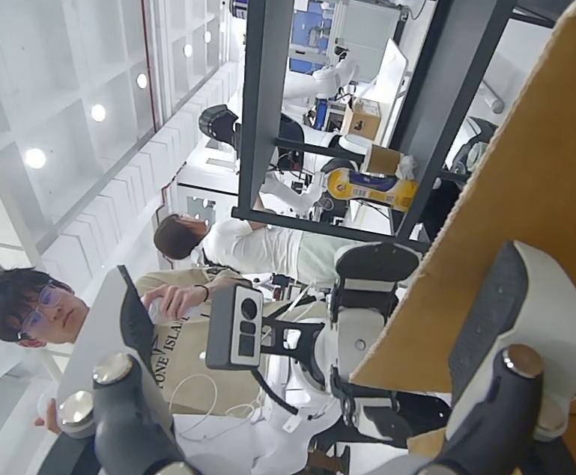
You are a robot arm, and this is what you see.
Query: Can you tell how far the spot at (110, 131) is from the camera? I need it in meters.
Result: I'd estimate 5.38 m.
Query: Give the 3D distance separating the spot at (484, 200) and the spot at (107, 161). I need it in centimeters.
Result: Around 593 cm, point to point.
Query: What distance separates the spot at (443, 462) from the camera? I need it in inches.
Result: I'd say 2 in.
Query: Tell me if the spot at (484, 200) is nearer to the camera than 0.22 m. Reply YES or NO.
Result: YES
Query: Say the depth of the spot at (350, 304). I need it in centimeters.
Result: Estimated at 28 cm.
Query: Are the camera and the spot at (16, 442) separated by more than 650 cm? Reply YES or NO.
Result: NO
